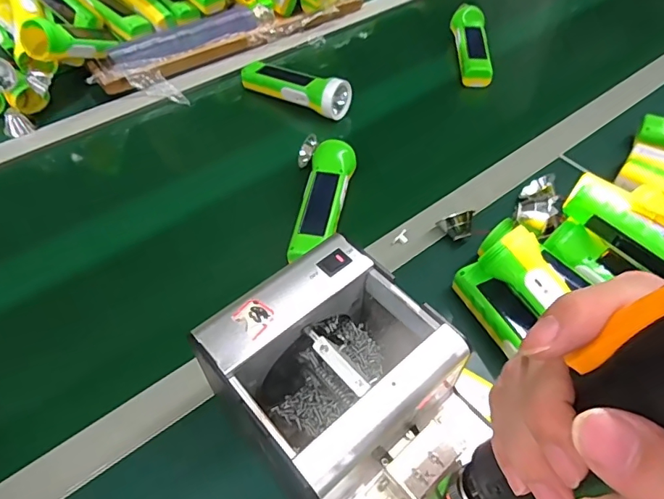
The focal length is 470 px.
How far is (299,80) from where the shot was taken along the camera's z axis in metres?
0.69

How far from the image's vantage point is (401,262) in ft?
1.66

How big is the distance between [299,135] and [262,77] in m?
0.10

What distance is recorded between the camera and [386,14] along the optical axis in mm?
964

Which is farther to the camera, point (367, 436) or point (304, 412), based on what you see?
point (304, 412)

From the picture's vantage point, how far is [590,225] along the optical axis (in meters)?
0.45

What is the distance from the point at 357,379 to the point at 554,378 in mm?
138

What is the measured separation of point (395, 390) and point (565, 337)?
136 millimetres

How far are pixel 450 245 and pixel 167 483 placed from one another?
1.138ft

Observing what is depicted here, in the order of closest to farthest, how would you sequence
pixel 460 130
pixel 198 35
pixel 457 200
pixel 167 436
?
1. pixel 167 436
2. pixel 457 200
3. pixel 198 35
4. pixel 460 130

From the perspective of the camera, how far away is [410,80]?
0.92 meters

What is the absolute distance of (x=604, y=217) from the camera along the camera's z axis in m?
0.43

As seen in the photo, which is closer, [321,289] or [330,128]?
[321,289]

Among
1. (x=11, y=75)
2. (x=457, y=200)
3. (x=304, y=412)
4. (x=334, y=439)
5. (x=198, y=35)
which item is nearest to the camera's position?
(x=334, y=439)

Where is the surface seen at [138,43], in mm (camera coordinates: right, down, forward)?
(-293, -310, 716)

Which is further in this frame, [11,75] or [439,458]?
[11,75]

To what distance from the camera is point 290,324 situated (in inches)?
11.61

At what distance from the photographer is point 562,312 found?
0.15 m

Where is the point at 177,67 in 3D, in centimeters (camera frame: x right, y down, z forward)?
(-23.4, -27.5, 71.6)

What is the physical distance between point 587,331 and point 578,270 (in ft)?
1.17

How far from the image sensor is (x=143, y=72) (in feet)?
2.28

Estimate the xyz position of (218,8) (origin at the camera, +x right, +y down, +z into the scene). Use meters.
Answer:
(-0.182, -0.386, 0.759)

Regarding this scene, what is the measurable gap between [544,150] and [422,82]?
0.36 metres
